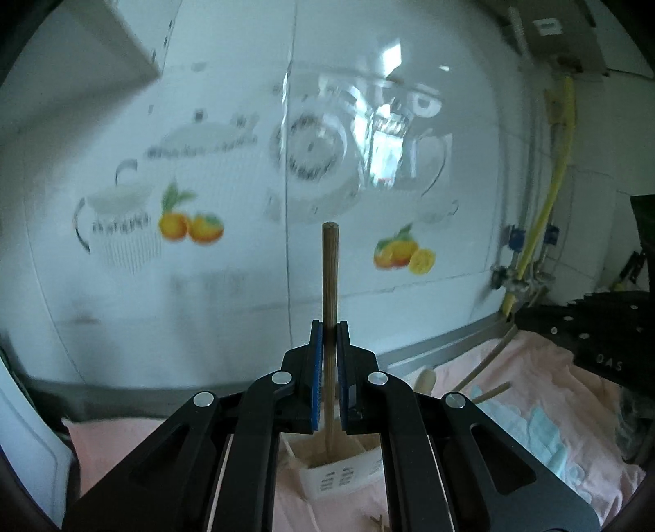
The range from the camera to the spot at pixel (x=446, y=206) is 302 millimeters.
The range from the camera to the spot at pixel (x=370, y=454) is 186 millimeters.
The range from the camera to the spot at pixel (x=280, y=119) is 201 millimeters.
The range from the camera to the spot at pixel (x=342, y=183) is 245 millimeters.
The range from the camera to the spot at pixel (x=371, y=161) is 246 millimeters.
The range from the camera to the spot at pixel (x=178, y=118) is 167 millimeters.
